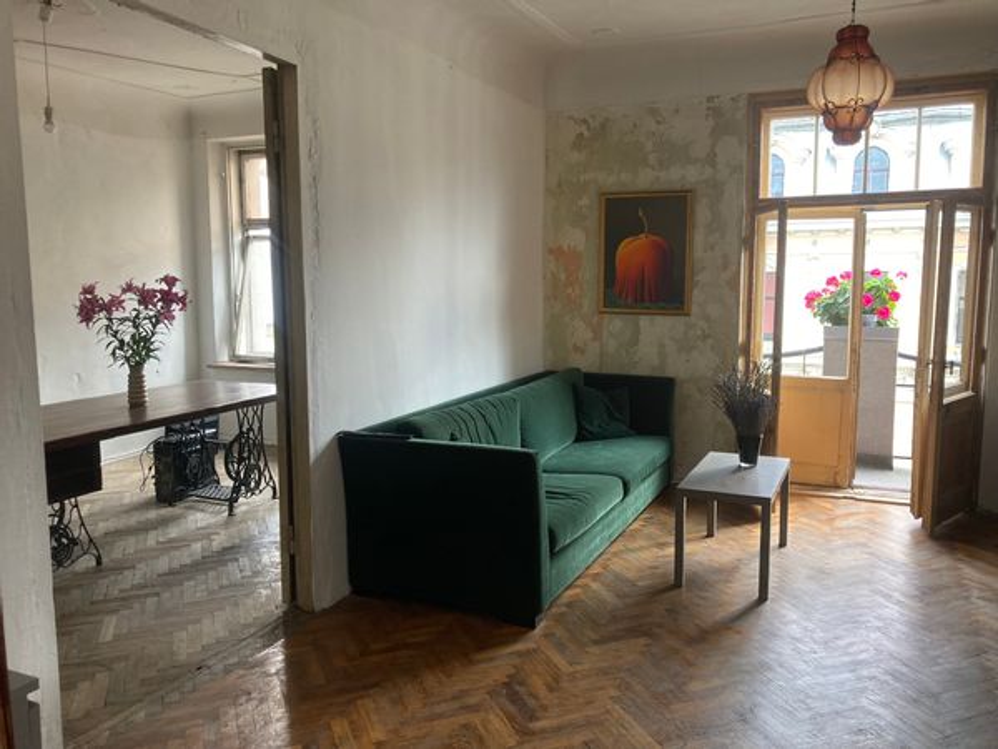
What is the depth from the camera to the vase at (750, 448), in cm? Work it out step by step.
Edge pixels: (749, 433), (749, 467)
Actual size across the line of sight ≈ 17.6 cm
Apparent size = 467 - 433 = 34 px
Focal length ≈ 810 px
Distance = focal length · actual size / apparent size = 810 · 17.6 / 34 = 419.3 cm
